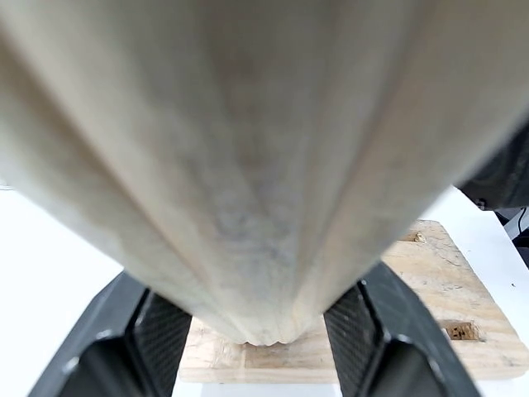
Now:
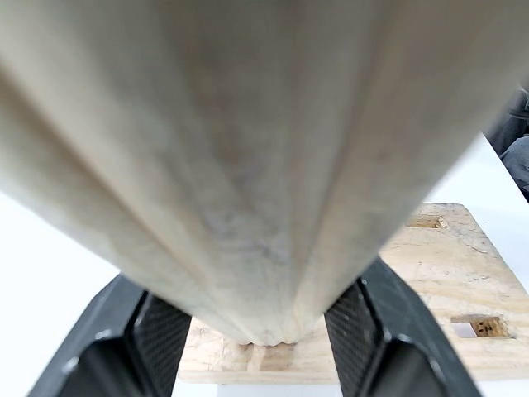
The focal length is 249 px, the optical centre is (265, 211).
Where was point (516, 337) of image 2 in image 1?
[485, 340]
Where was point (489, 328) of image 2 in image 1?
[462, 333]
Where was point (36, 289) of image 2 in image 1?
[30, 293]
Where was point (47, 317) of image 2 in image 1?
[41, 322]
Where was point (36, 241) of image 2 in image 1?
[30, 245]
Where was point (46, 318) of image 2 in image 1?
[40, 322]
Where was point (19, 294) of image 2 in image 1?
[12, 298]
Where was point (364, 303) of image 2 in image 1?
on the gripper
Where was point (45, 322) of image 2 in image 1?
[40, 327]
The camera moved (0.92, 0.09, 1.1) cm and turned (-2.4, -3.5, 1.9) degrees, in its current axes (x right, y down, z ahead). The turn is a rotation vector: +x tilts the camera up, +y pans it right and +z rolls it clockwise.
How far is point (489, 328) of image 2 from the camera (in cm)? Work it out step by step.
In image 1: (462, 333)
Lens distortion: small
With the camera's turn undone = (462, 333) rotated by (2.4, 3.5, -1.9) degrees = (488, 319)
Shift in y = 319 − 328 = -9 px, too small to triangulate
Estimated depth ≈ 13.2 cm
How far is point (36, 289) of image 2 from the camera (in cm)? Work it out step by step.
In image 1: (30, 293)
Lens distortion: small
With the camera's turn undone = (30, 293) rotated by (2.4, 3.5, -1.9) degrees = (62, 285)
Shift in x = 62 − 36 = 26 px
Pixels from centre = 62 − 265 = -203 px
Depth = (focal length × move right − pixels from centre × move ahead) ÷ shift = (249 × 0.92 − (-203) × 1.1) ÷ 26 = (229.08 − (-223.3)) ÷ 26 = 452.38 ÷ 26 = 17.4 cm
